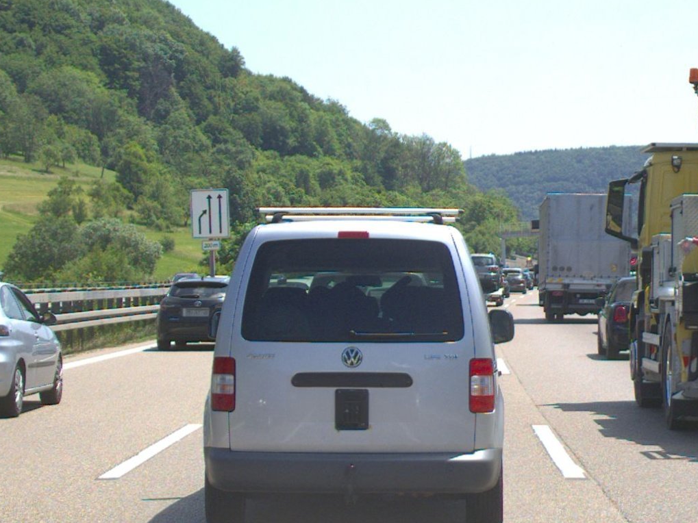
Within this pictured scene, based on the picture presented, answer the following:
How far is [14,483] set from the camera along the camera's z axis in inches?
659

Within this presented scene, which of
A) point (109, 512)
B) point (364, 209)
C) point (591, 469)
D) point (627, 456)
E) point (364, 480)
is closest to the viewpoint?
point (364, 480)

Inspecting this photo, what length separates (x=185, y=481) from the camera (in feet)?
55.3

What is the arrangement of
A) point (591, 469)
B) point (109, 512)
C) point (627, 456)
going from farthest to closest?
point (627, 456) > point (591, 469) > point (109, 512)

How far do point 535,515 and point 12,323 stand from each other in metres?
10.5

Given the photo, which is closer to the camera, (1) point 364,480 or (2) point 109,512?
(1) point 364,480

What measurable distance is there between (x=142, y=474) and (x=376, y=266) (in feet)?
11.6

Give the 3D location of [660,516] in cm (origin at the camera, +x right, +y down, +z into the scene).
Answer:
(192, 156, 1437)

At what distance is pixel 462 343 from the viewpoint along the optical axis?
42.5ft

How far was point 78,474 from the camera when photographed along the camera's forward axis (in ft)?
57.3

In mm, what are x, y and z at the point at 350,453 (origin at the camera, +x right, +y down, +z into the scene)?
(8, 1044, 12829)

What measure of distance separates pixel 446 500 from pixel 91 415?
39.5ft

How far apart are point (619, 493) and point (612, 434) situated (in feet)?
18.0

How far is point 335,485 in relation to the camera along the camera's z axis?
1268 centimetres

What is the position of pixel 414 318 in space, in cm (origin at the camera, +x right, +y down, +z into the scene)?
(36, 32, 1303)

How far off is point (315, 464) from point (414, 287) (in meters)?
1.14

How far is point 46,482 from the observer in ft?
54.9

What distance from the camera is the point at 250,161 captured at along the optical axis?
77.4 m

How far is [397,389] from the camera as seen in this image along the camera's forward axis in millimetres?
12833

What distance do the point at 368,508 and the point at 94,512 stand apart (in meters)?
2.71

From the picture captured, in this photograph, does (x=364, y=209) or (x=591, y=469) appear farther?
(x=591, y=469)

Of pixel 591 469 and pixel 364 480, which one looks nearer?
pixel 364 480

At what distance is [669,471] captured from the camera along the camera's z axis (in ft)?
58.0
